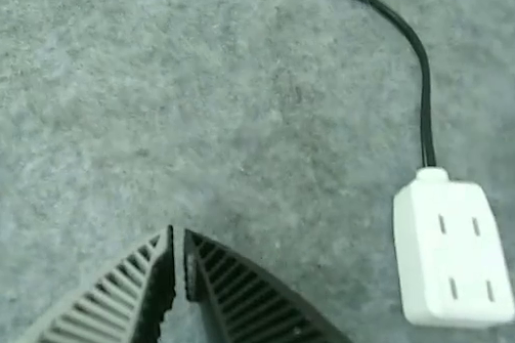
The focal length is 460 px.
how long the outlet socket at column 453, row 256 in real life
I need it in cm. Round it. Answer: It's 6 cm long.
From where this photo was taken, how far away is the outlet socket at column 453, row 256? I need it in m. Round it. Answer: Around 0.15 m.
